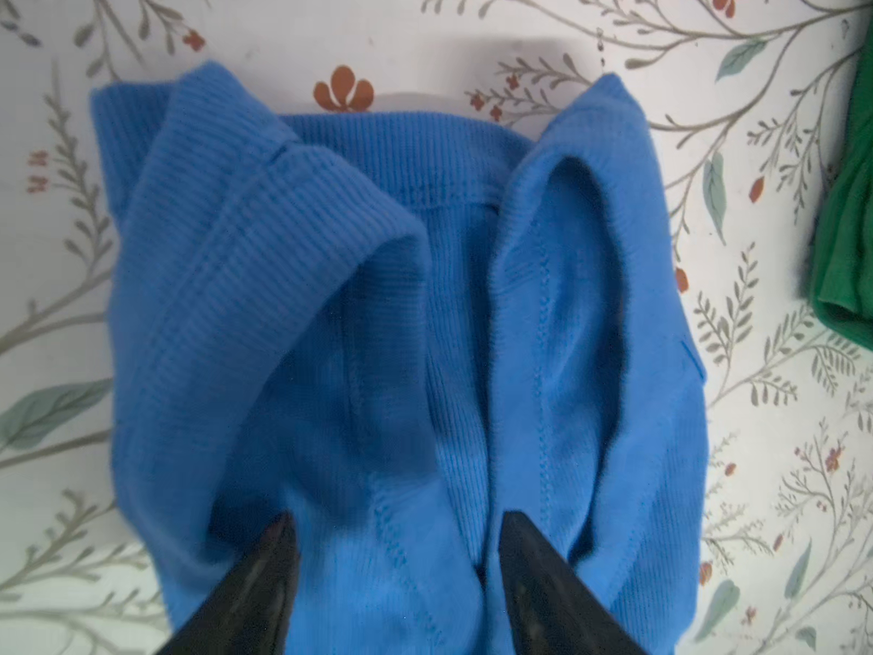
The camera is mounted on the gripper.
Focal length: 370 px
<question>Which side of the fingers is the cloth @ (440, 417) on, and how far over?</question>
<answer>It comes to 1.0cm to the right.</answer>
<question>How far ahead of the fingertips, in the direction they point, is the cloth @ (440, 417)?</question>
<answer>Estimated 1.9cm.</answer>
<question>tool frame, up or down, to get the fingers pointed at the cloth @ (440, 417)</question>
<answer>Shift up.</answer>
